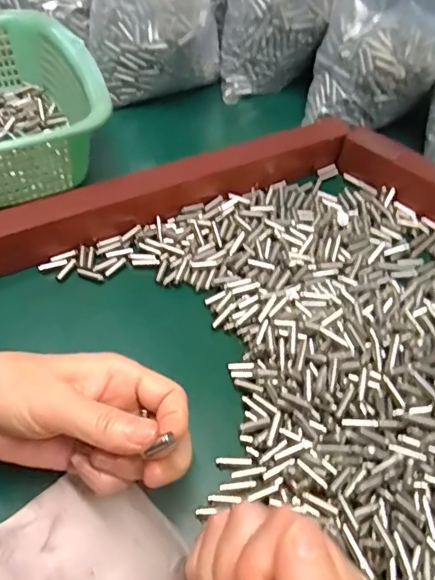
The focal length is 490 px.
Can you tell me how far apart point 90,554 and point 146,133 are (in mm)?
434

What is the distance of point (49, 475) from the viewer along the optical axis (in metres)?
0.269

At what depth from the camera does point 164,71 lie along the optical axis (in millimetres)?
490

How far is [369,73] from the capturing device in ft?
1.485

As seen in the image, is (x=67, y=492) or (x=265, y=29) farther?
(x=265, y=29)

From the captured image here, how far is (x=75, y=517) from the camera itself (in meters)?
0.256

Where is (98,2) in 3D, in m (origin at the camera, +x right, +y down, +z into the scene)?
(-0.113, -0.269, 0.471)

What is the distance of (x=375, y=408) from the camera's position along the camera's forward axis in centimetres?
29.6

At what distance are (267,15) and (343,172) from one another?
0.176 metres

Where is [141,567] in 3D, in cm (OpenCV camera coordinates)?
(-4.0, 14.4, 24.3)

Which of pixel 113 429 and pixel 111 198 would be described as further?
pixel 111 198

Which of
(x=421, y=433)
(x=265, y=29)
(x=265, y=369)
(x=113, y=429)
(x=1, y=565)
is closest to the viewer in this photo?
(x=113, y=429)

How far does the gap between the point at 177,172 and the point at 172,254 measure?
0.067 m

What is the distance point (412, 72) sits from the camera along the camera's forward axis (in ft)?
1.446

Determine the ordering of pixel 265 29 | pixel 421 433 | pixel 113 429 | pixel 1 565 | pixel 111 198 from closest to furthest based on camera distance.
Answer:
pixel 113 429
pixel 1 565
pixel 421 433
pixel 111 198
pixel 265 29

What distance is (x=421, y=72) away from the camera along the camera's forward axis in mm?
440

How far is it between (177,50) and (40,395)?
0.375 meters

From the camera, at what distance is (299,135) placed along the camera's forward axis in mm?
437

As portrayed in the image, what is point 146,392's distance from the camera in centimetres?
24.3

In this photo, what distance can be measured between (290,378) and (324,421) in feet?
0.106

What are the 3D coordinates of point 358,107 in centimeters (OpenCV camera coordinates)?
(13.5, -17.4, 48.1)

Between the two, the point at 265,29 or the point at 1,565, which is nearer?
the point at 1,565

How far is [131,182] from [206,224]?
6.9 cm
